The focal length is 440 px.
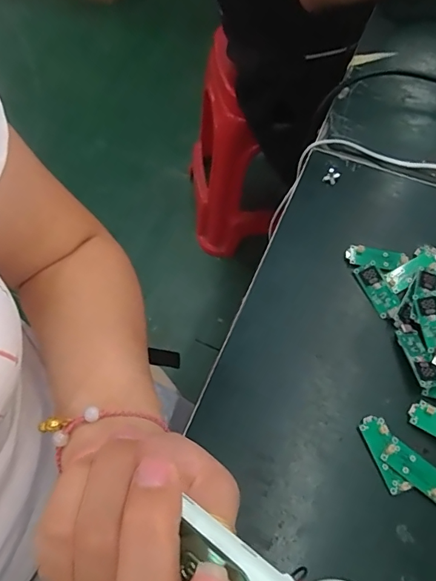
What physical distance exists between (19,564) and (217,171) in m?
1.03

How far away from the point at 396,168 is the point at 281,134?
50.5cm

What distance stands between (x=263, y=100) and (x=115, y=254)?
667 mm

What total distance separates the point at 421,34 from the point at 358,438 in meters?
0.48

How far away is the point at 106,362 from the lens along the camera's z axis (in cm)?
25.0

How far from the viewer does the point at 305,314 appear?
1.157 ft

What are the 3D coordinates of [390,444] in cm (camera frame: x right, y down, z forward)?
(11.8, 10.6, 29.4)

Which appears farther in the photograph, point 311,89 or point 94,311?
point 311,89

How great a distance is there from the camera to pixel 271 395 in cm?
32.0

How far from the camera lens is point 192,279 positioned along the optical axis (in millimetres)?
1347

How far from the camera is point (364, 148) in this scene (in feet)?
1.45

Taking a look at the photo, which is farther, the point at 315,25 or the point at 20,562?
the point at 315,25

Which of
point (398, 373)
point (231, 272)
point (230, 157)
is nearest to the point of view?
point (398, 373)

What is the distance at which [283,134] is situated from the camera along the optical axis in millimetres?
895

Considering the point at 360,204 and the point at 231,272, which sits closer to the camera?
the point at 360,204

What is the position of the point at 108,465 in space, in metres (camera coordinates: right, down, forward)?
(-0.035, 0.058, 0.142)

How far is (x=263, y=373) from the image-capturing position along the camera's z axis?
329mm

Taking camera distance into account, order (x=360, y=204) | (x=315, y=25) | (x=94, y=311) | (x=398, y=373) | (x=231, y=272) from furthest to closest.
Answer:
(x=231, y=272), (x=315, y=25), (x=360, y=204), (x=398, y=373), (x=94, y=311)

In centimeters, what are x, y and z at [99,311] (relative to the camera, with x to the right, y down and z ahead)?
(-7.6, 1.5, 28.6)

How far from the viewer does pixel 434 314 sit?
0.34 m

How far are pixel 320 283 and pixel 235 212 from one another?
87.4 cm

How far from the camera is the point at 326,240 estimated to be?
392mm

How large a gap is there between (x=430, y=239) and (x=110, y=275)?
0.27m
